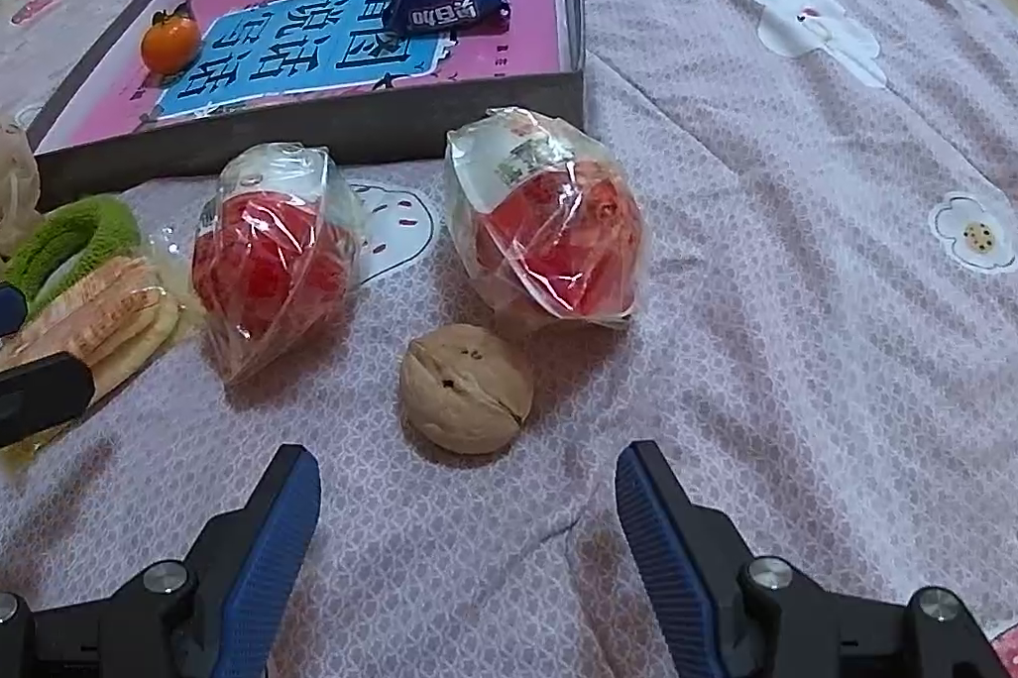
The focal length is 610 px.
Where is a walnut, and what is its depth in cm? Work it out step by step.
Location: (469, 389)
Edge pixels: (398, 390), (534, 390)
Span in the image = 534 - 398 = 136 px
Physical span: about 3.4 cm
Depth = focal length * physical span / span in the image = 610 * 3.4 / 136 = 15.2 cm
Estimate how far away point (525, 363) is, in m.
0.154
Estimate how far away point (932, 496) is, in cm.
11.7
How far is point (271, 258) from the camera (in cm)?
14.9
